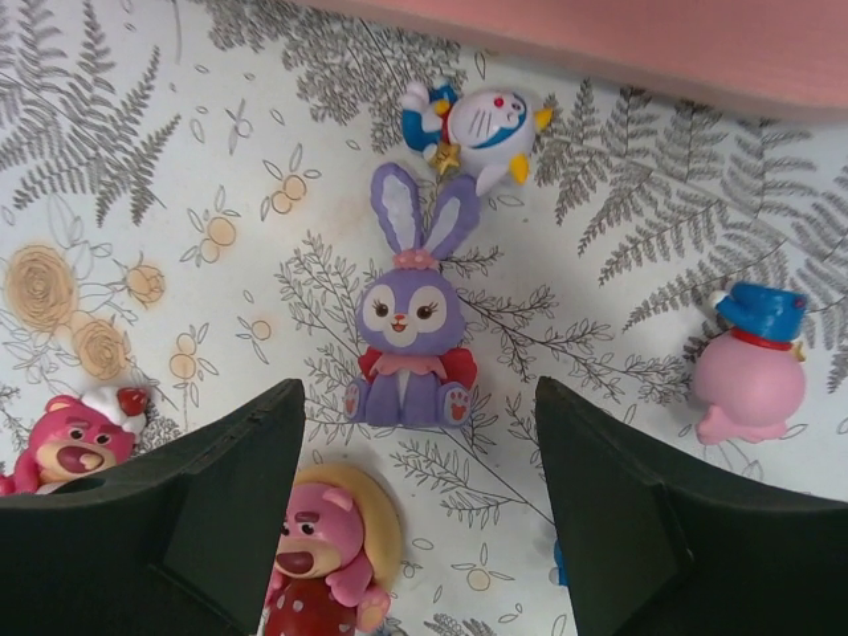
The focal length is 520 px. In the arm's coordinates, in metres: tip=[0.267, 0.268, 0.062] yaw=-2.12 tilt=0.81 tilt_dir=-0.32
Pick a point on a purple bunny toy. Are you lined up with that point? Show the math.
Purple bunny toy: at (411, 325)
Spot straight below the gripper: (435, 376)
Gap right in the image ≈ -0.008 m
Gap up in the image ≈ 0.017 m
Image right, in the arm's axes = (cos(yaw), sin(yaw)) = (cos(-2.12), sin(-2.12)) = (-0.522, -0.853)
Image up, in the arm's axes = (-sin(yaw), cos(yaw)) = (0.853, -0.522)
Move = gap right * image right + gap up * image up = -0.008 * (-0.522, -0.853) + 0.017 * (0.853, -0.522) = (0.019, -0.002) m
New position = tip + move = (0.267, 0.268) + (0.019, -0.002) = (0.286, 0.266) m
Length of the move = sqrt(0.019^2 + (-0.002)^2) = 0.019 m
Lined up (within 0.02 m)? 0.019 < 0.02, so yes
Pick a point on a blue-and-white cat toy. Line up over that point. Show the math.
Blue-and-white cat toy: at (480, 129)
Spot straight below the gripper: (435, 376)
Gap right in the image ≈ 0.014 m
Gap up in the image ≈ 0.077 m
Image right, in the arm's axes = (cos(yaw), sin(yaw)) = (cos(-2.12), sin(-2.12)) = (-0.522, -0.853)
Image up, in the arm's axes = (-sin(yaw), cos(yaw)) = (0.853, -0.522)
Move = gap right * image right + gap up * image up = 0.014 * (-0.522, -0.853) + 0.077 * (0.853, -0.522) = (0.058, -0.052) m
New position = tip + move = (0.267, 0.268) + (0.058, -0.052) = (0.325, 0.216) m
Length of the move = sqrt(0.058^2 + (-0.052)^2) = 0.078 m
Lined up before moving (within 0.02 m)? 0.078 >= 0.02, so no
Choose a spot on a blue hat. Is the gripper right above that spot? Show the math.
Blue hat: at (766, 312)
Spot straight below the gripper: (435, 376)
Gap right in the image ≈ 0.098 m
Gap up in the image ≈ 0.024 m
Image right, in the arm's axes = (cos(yaw), sin(yaw)) = (cos(-2.12), sin(-2.12)) = (-0.522, -0.853)
Image up, in the arm's axes = (-sin(yaw), cos(yaw)) = (0.853, -0.522)
Move = gap right * image right + gap up * image up = 0.098 * (-0.522, -0.853) + 0.024 * (0.853, -0.522) = (-0.031, -0.096) m
New position = tip + move = (0.267, 0.268) + (-0.031, -0.096) = (0.236, 0.172) m
Length of the move = sqrt((-0.031)^2 + (-0.096)^2) = 0.101 m
Lined up (within 0.02 m)? 0.101 >= 0.02, so no
